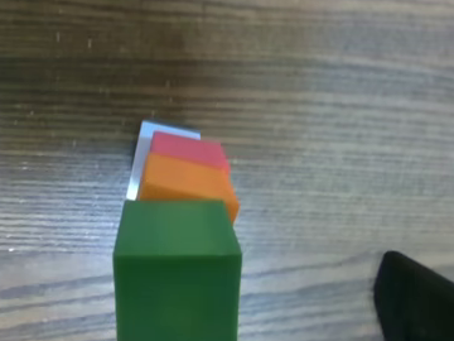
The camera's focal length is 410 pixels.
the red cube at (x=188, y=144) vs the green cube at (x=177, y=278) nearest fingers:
green cube
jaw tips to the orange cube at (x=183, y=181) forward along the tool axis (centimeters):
2.7
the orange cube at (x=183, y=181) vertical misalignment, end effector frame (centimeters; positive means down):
-0.8
